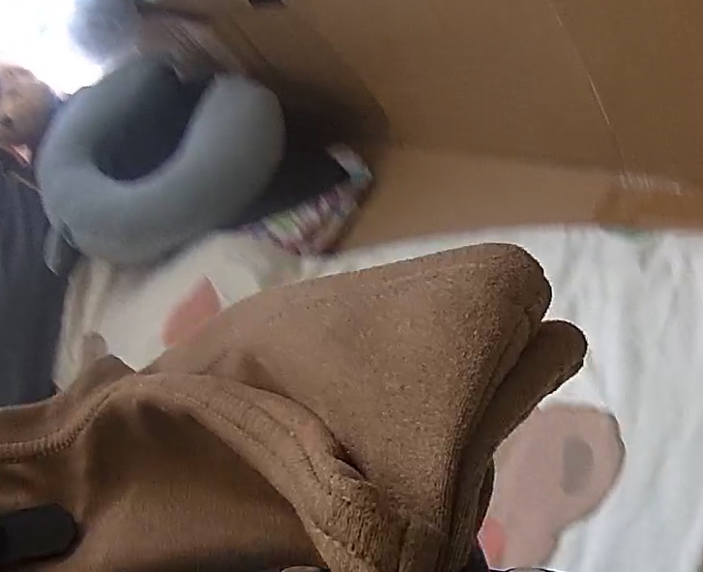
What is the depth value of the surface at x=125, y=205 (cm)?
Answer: about 70.9 cm
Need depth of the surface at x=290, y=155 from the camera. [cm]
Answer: about 77.4 cm
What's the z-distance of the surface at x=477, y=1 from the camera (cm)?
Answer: about 51.7 cm
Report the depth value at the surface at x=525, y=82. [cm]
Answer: about 55.9 cm
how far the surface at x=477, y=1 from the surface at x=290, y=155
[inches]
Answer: about 12.3 in
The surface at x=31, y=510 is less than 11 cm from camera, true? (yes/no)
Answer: no
